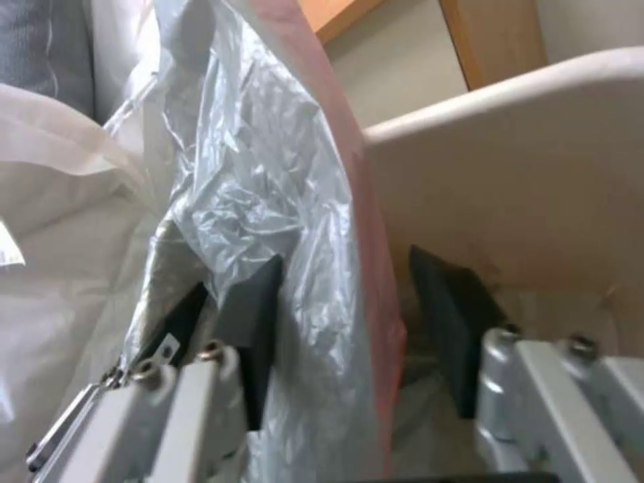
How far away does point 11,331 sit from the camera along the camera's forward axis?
0.35 meters

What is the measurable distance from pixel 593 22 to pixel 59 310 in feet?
2.60

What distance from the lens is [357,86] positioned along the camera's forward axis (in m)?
0.34

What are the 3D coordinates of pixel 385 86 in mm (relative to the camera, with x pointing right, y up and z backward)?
(63, 117, -329)

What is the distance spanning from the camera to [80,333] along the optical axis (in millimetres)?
382

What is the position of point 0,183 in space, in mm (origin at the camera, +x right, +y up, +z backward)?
(-298, 39, -298)

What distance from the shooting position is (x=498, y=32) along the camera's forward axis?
33.9 cm

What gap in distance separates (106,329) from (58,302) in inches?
2.14

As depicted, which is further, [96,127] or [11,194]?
[96,127]

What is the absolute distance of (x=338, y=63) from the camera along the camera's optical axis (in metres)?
0.33

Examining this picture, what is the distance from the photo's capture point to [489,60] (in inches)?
12.08

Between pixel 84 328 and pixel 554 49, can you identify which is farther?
pixel 554 49

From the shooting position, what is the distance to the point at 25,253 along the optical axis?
0.34 metres

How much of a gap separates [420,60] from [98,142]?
0.36m

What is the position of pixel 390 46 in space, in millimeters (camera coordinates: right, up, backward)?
(62, 135, -302)

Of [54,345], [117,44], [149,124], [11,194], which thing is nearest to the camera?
[11,194]

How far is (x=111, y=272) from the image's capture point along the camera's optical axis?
40.7 centimetres

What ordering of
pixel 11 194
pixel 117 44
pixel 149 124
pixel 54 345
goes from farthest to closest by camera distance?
pixel 117 44, pixel 149 124, pixel 54 345, pixel 11 194

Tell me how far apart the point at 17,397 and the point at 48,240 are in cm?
12.7

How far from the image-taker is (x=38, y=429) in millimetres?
350

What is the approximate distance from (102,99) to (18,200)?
0.35 metres

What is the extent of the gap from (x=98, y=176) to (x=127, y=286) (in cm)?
11.3

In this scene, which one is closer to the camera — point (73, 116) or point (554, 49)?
point (73, 116)
